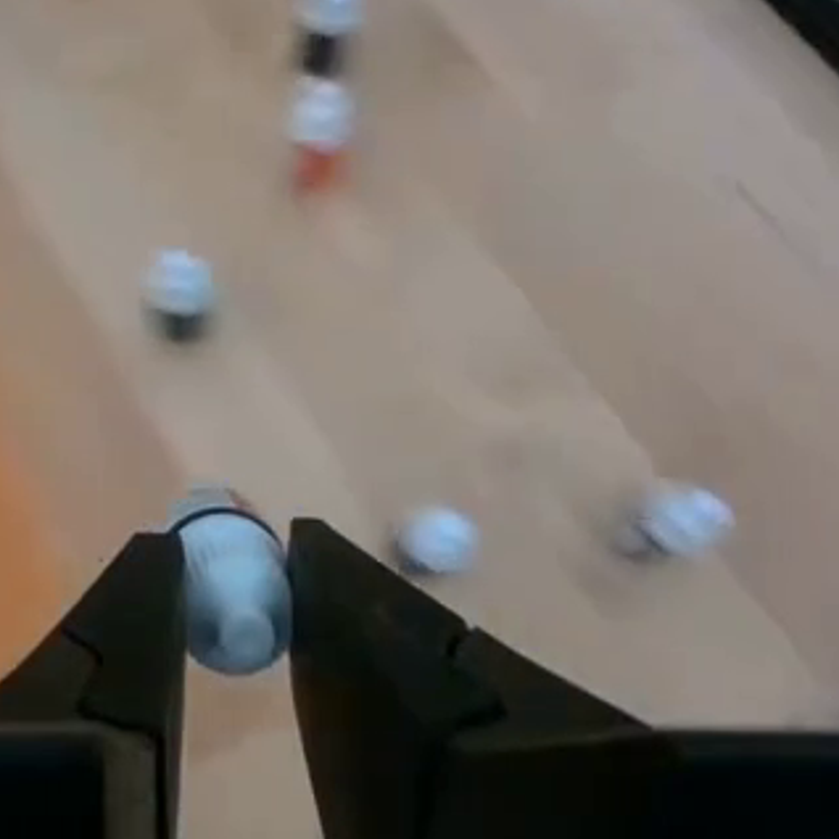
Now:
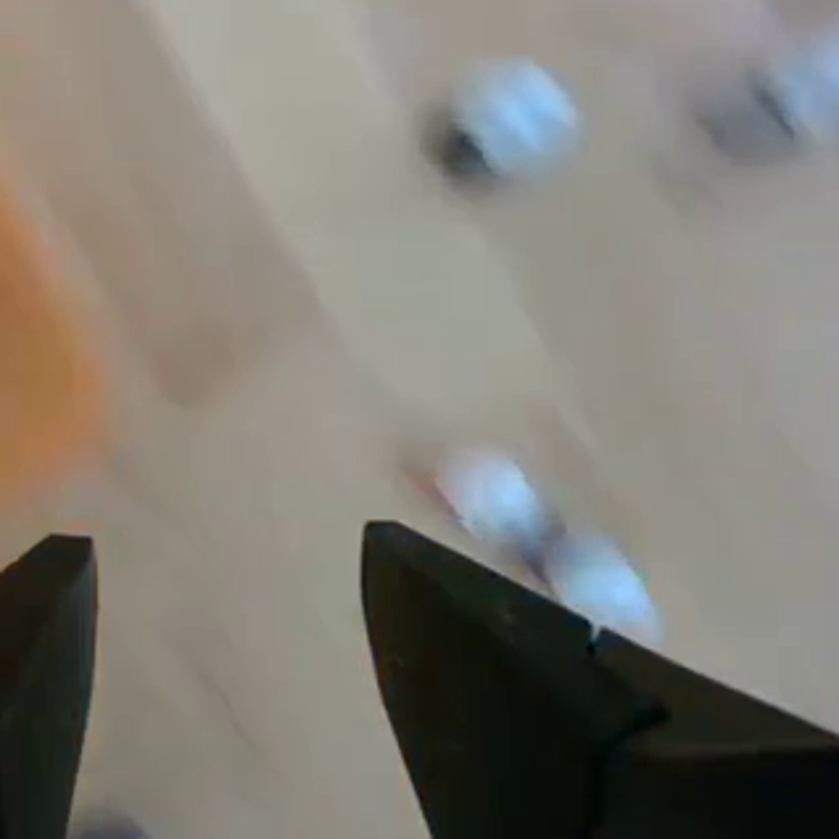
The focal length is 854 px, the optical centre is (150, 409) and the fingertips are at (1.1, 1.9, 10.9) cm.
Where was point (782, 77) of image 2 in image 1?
[646, 508]
